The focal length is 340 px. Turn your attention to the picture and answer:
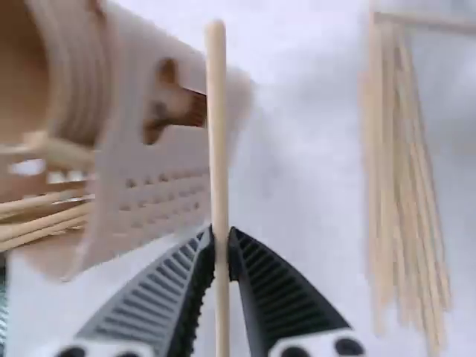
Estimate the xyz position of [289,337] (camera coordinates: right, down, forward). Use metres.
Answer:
(0.012, 0.038, 0.081)

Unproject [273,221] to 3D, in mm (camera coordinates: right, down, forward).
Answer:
(29, 36, 284)

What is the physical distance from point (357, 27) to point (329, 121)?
0.068 meters

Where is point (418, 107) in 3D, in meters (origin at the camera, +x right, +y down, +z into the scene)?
(0.125, -0.050, 0.234)

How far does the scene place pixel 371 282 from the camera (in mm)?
262

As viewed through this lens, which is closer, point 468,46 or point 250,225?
point 468,46

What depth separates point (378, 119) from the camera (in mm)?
243

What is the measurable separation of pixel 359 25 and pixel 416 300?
20.5 centimetres

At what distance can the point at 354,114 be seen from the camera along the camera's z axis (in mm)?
249

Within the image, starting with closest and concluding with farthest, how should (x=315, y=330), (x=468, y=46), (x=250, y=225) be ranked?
(x=315, y=330), (x=468, y=46), (x=250, y=225)

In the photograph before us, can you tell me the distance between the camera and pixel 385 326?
0.263 metres

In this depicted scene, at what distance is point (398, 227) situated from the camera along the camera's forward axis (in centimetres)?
25.0

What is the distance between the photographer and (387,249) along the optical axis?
10.02 inches

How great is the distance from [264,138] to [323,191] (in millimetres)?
63

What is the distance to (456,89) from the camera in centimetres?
22.6

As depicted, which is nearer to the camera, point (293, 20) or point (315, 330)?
point (315, 330)

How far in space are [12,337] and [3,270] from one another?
0.300 feet

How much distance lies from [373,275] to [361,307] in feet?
0.094

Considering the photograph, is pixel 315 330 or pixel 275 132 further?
pixel 275 132

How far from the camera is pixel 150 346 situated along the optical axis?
0.077 m

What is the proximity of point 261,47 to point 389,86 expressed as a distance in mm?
100

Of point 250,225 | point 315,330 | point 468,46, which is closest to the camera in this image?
point 315,330

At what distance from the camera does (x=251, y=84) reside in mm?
273
